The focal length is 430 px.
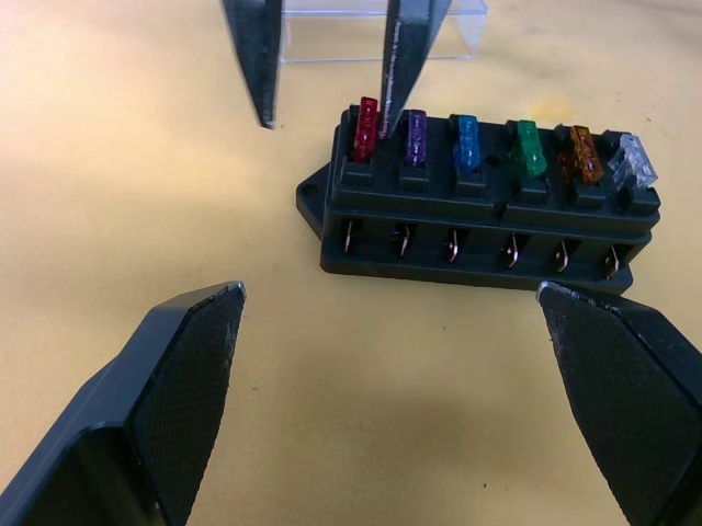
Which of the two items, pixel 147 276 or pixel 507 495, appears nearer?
pixel 507 495

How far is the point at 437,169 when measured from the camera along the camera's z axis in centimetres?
13.6

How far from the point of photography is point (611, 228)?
0.135 metres

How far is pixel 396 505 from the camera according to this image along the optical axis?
0.347ft

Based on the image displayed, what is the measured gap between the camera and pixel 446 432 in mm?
115

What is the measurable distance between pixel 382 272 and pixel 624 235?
7.6cm

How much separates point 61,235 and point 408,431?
126 mm

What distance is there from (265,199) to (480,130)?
78 millimetres

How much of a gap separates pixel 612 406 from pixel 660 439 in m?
0.011

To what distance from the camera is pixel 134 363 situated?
0.063 meters

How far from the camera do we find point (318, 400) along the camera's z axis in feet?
0.387

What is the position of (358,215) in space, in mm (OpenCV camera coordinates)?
(2, -14, 132)

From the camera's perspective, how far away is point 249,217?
15.4 centimetres

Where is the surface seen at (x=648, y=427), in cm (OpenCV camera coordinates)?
(4.5, 2.5, 6.6)

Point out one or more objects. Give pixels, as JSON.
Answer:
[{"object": "clear cover", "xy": [448, 26]}]

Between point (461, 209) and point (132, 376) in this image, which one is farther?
point (461, 209)

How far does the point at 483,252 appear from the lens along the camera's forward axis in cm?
14.5

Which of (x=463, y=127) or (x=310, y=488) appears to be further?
(x=463, y=127)
